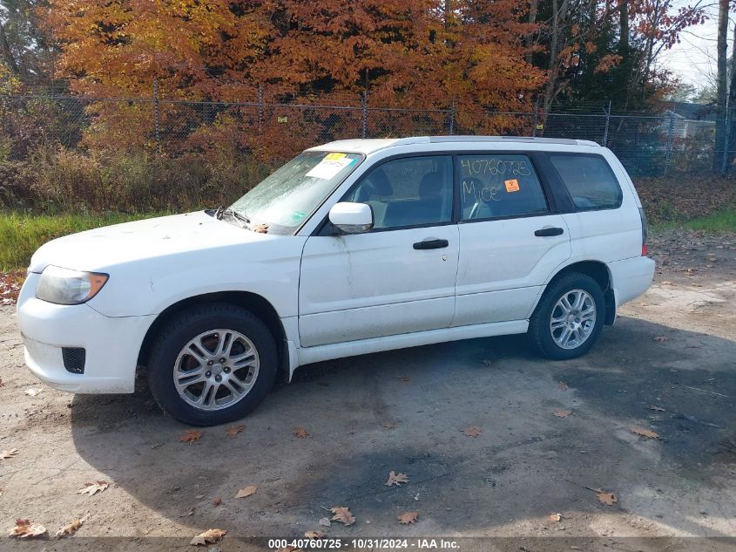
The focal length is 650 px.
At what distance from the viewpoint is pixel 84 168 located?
1176 centimetres

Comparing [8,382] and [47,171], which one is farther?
[47,171]

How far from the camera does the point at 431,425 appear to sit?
4430mm

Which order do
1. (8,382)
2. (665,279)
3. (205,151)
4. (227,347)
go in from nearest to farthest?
1. (227,347)
2. (8,382)
3. (665,279)
4. (205,151)

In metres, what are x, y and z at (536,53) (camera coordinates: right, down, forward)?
(5.29, -6.96, 20.28)

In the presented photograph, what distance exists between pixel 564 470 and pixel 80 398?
11.3 feet

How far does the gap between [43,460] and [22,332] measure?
0.90 meters

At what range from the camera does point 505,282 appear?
5270mm

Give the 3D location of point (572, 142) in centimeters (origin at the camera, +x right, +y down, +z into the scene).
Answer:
(186, -121, 588)

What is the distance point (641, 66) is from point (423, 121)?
975 centimetres

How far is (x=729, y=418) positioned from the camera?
15.1 feet

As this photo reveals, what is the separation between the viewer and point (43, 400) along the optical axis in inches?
187

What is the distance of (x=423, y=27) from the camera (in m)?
15.5

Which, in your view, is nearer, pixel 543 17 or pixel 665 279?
pixel 665 279

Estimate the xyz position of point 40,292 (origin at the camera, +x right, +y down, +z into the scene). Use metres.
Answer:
(-2.10, 0.11, 4.16)

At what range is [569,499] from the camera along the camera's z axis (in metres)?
3.56

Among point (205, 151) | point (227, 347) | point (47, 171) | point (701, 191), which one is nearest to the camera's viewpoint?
point (227, 347)

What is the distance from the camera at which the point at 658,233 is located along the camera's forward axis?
13047 mm

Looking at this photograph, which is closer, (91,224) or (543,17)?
(91,224)

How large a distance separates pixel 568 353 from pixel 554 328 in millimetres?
280

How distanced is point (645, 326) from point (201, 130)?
10095mm

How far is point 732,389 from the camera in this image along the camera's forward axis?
202 inches

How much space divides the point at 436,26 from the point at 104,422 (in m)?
13.8
